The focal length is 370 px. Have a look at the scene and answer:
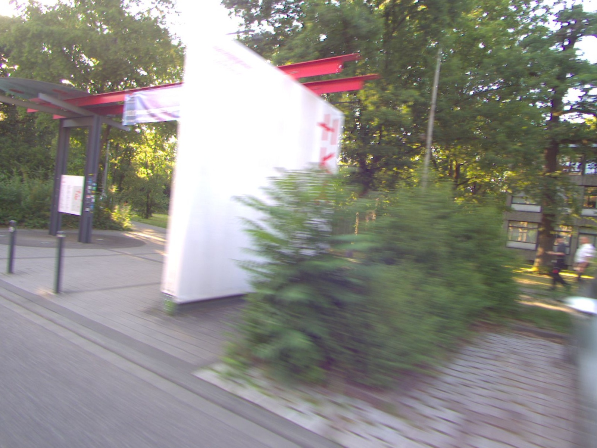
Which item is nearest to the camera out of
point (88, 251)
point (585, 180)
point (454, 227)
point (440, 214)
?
point (440, 214)

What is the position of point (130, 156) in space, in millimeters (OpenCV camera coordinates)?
(-14221, -5461, 32633)

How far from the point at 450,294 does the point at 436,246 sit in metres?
0.72

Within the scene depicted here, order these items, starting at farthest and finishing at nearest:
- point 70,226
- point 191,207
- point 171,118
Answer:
1. point 70,226
2. point 171,118
3. point 191,207

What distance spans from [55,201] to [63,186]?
661 millimetres

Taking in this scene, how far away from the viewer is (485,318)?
5992mm

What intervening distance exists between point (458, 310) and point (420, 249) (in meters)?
0.95

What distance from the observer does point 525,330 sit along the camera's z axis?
5751 millimetres

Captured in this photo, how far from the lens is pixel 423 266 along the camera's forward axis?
543cm

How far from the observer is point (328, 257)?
11.4ft

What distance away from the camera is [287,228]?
13.1ft

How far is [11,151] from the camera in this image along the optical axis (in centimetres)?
2049

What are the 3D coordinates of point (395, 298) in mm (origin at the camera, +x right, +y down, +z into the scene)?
(1118, 823, 4125)

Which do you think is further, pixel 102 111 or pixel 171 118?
pixel 102 111

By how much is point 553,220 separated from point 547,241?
139 cm

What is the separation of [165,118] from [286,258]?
682 cm

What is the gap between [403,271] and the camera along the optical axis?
5272mm

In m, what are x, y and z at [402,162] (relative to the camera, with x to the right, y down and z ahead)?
(4.93, -2.78, 17.16)

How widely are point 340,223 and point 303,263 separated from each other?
538 mm

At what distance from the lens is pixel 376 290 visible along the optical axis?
12.2 feet

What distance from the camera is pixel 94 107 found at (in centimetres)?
1282

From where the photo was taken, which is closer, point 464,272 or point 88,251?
point 464,272

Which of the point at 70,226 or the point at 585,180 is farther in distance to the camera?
the point at 585,180
